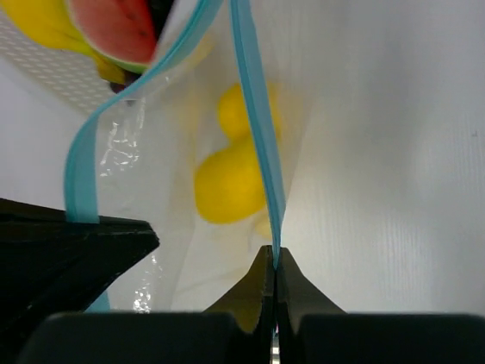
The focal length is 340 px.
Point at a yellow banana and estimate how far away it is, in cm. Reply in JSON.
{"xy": [43, 21], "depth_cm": 29.1}
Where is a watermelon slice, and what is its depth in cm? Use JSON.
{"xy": [117, 28], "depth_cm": 27.7}
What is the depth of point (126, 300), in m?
0.466
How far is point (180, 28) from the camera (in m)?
0.263
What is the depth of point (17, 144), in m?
0.475
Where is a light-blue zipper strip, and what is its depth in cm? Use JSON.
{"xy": [83, 213], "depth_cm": 16.6}
